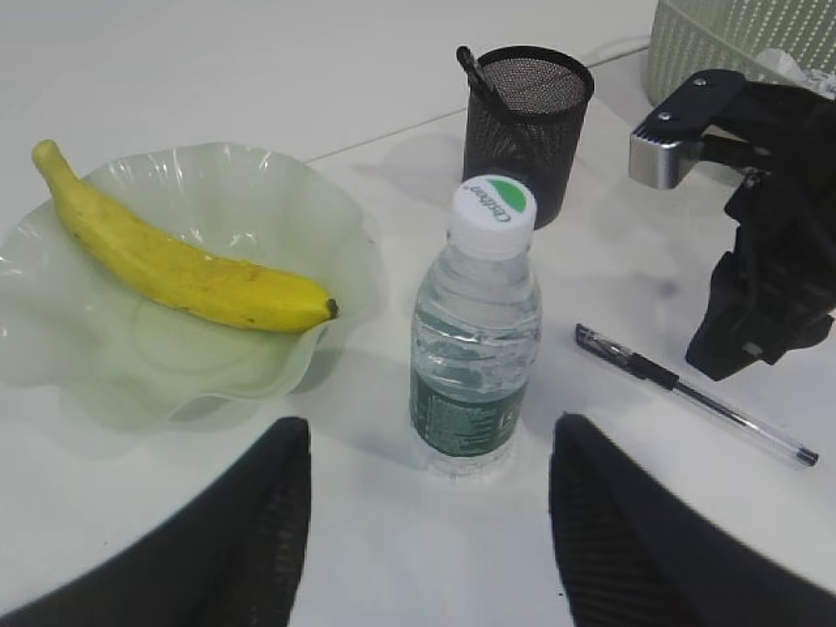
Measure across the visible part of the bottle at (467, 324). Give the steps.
Real size ≈ 5.5 cm
Edges: (413, 323), (540, 327)
Apparent size = √((540 - 413)² + (327 - 323)²) = 127 px
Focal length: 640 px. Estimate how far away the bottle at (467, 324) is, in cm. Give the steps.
Distance = focal length × real size / apparent size = 640 × 5.5 / 127 = 27.7 cm
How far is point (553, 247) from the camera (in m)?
0.470
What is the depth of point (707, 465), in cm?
36.3
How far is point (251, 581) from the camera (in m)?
0.085
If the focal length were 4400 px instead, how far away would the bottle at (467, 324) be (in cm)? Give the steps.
Distance = focal length × real size / apparent size = 4400 × 5.5 / 127 = 190.6 cm
